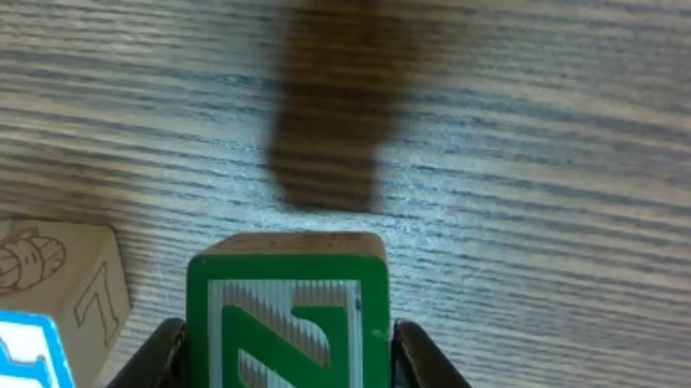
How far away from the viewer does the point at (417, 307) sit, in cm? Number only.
14.4
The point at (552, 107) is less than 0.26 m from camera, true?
yes
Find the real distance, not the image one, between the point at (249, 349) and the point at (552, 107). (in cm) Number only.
7.1
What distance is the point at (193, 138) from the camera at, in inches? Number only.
4.8
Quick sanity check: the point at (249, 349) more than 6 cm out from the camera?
yes
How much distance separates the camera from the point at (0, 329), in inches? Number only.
4.5
